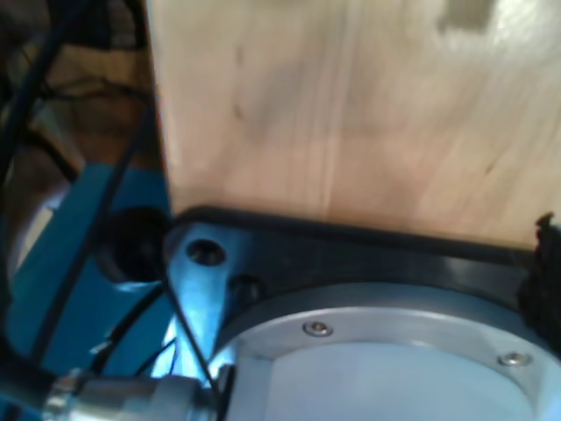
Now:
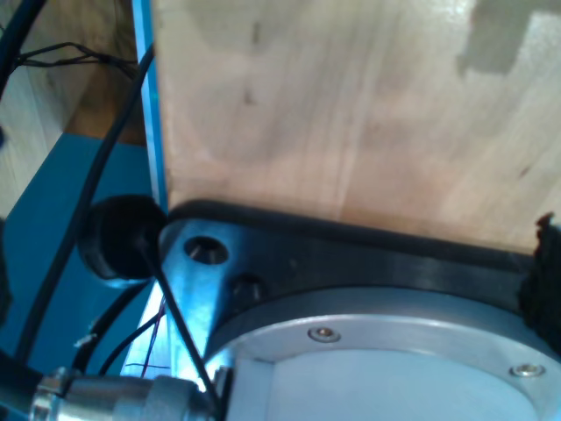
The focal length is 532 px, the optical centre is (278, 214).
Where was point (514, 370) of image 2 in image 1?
[502, 359]
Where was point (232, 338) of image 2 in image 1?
[234, 336]
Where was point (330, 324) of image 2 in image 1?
[324, 319]
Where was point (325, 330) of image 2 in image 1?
[320, 324]
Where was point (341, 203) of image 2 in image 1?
[327, 204]
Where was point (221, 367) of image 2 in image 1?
[224, 365]
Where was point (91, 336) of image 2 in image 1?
[107, 343]
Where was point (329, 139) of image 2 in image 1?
[310, 145]
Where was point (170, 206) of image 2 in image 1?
[173, 214]
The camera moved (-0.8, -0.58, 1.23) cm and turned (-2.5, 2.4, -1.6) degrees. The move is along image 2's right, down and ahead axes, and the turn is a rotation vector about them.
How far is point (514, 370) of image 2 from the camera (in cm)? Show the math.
Match in image 1: (502, 359)
Lens distortion: small
Without the rotation = (502, 359) rotated by (2.5, -2.4, 1.6) degrees = (470, 338)
Parallax in x = 470 - 514 = -44 px
Pixels from centre = 470 - 278 = 192 px
Depth = (focal length * move right - pixels from centre * move ahead) / parallax = (532 * (-0.8) - 192 * 1.23) / (-44) = (-425.6 - 236.16) / (-44) = -661.76 / (-44) = 15.0 cm
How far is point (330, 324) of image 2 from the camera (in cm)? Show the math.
Match in image 1: (324, 319)
Lens distortion: small
Without the rotation = (324, 319) rotated by (2.5, -2.4, 1.6) degrees = (299, 296)
Parallax in x = 299 - 330 = -31 px
Pixels from centre = 299 - 278 = 21 px
Depth = (focal length * move right - pixels from centre * move ahead) / parallax = (532 * (-0.8) - 21 * 1.23) / (-31) = (-425.6 - 25.83) / (-31) = -451.43 / (-31) = 14.6 cm
